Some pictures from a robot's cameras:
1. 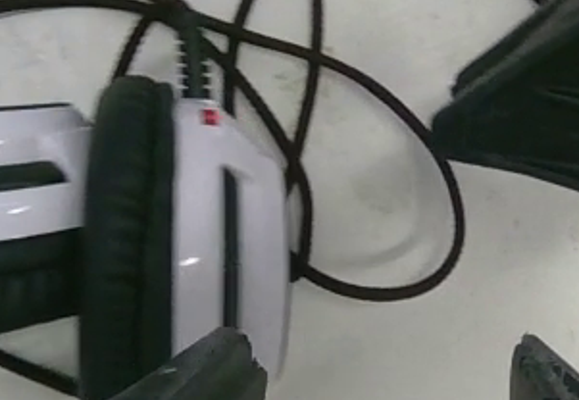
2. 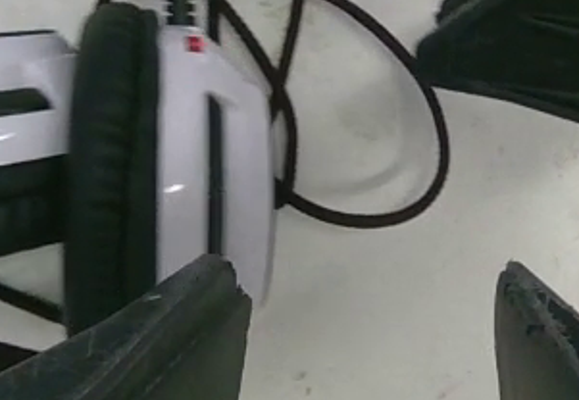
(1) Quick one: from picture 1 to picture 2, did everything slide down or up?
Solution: up
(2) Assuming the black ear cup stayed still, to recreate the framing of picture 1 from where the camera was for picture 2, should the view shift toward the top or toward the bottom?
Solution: toward the top
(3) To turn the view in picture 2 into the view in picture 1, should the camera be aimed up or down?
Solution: up
